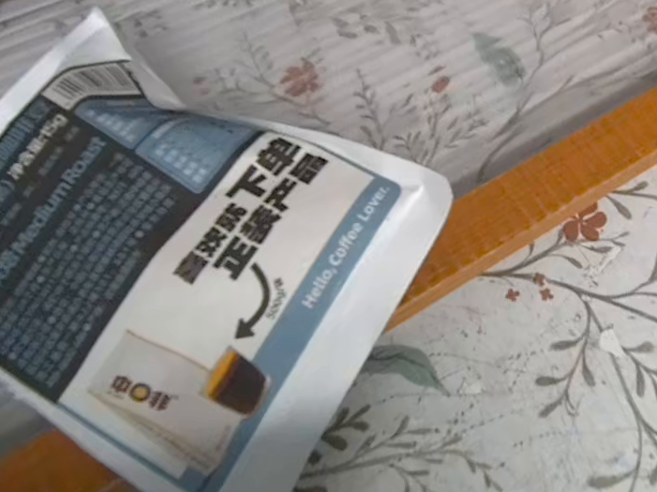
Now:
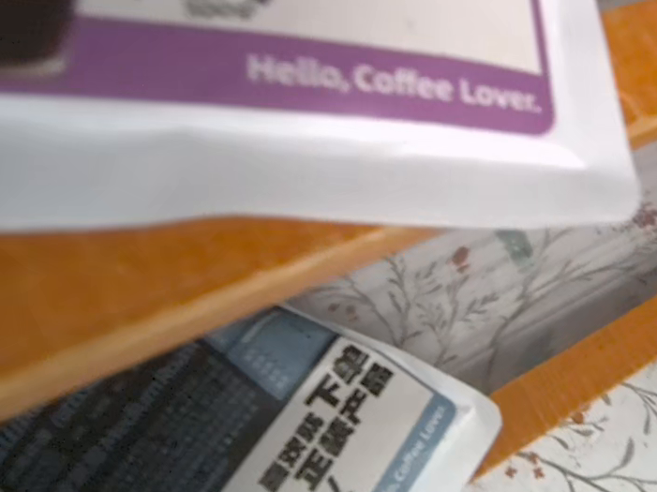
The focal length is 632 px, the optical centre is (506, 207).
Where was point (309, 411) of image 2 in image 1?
[231, 202]
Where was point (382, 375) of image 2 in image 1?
[315, 163]
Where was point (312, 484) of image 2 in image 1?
[234, 273]
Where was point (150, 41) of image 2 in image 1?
moved
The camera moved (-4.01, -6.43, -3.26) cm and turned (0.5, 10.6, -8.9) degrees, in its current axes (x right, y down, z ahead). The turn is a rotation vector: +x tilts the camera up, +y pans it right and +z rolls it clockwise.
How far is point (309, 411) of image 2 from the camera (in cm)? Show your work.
Match in image 1: (231, 202)
Lens distortion: small, but non-square pixels can throw off triangulation
Estimated depth ~ 17.3 cm
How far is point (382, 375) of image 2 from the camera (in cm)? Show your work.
Match in image 1: (315, 163)
Lens distortion: small, but non-square pixels can throw off triangulation
Estimated depth ~ 18.4 cm
